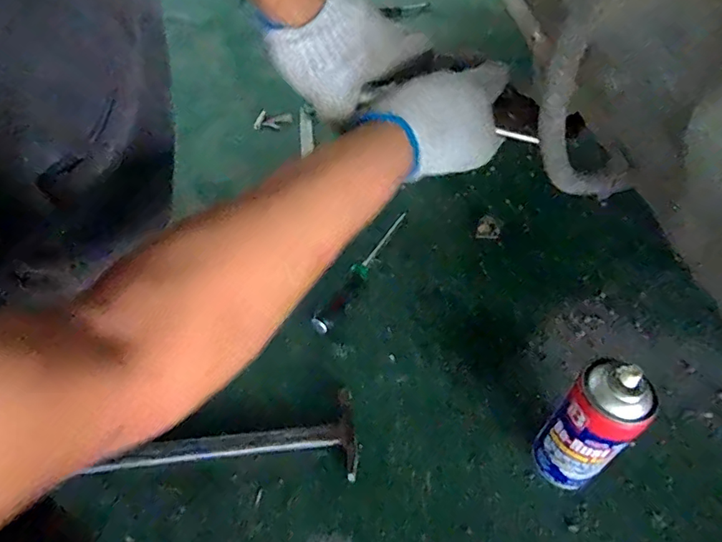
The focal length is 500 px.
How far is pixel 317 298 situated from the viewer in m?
0.663

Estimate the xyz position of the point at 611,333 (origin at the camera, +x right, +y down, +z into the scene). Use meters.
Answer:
(0.323, 0.080, 0.642)

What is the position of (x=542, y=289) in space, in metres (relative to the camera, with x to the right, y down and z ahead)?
(0.252, 0.026, 0.692)

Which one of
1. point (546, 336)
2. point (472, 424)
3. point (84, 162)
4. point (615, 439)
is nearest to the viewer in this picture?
point (84, 162)

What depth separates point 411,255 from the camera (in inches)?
28.58

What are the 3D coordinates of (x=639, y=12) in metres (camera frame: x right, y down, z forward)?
(0.125, -0.116, 0.223)

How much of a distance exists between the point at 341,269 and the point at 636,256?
1.348ft

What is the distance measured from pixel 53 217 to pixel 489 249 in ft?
1.847

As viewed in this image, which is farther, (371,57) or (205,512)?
(205,512)

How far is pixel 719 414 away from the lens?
0.573 metres

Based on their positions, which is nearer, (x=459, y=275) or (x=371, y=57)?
(x=371, y=57)

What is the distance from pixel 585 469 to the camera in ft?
1.562

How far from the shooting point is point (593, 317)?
0.655 meters

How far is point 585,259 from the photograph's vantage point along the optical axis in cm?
70.8

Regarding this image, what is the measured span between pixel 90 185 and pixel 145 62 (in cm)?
9.7

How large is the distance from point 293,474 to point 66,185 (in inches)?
14.04

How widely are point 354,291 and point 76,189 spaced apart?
0.391 metres

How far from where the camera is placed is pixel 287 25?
0.352m

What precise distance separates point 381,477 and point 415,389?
115 mm

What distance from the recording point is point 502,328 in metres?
0.662

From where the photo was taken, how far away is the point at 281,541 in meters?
0.500

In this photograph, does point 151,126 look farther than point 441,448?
No

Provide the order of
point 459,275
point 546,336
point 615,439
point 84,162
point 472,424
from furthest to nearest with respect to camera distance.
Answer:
1. point 459,275
2. point 546,336
3. point 472,424
4. point 615,439
5. point 84,162
